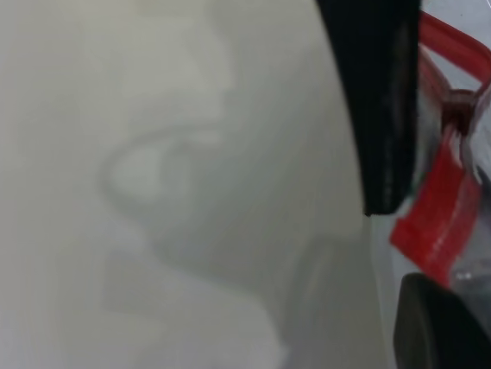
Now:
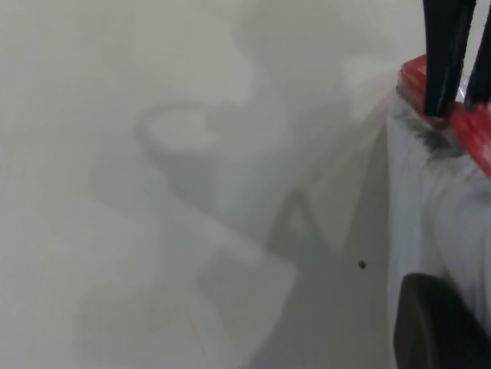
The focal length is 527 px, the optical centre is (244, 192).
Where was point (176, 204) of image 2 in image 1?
[155, 200]
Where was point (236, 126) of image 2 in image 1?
[200, 94]
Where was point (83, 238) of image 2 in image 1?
[67, 263]
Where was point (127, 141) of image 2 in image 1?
[88, 144]
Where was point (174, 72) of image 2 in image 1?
[120, 50]
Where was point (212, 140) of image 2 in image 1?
[178, 117]
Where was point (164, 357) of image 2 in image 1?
[178, 367]
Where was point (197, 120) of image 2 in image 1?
[156, 99]
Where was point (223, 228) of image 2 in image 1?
[210, 213]
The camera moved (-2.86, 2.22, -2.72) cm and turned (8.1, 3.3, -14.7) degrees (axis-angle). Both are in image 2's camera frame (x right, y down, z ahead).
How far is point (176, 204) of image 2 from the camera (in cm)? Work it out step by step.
Match in image 1: (155, 200)
Lens distortion: small
With the camera's turn undone = (155, 200) rotated by (-8.1, -3.3, 14.7) degrees = (114, 247)
Shift in x = 114 − 176 = -62 px
Pixels from centre = 114 − 244 = -130 px
Depth = (focal length × move right − pixels from centre × move ahead) / shift = (527 × (-2.86) − (-130) × (-2.72)) / (-62) = (-1507.22 − 353.6) / (-62) = -1860.82 / (-62) = 30.0 cm
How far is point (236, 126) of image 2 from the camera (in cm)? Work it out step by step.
Match in image 1: (200, 94)
Lens distortion: small
With the camera's turn undone = (200, 94) rotated by (-8.1, -3.3, 14.7) degrees = (187, 157)
Shift in x = 187 − 236 = -49 px
Pixels from centre = 187 − 244 = -57 px
Depth = (focal length × move right − pixels from centre × move ahead) / shift = (527 × (-2.86) − (-57) × (-2.72)) / (-49) = (-1507.22 − 155.04) / (-49) = -1662.26 / (-49) = 33.9 cm
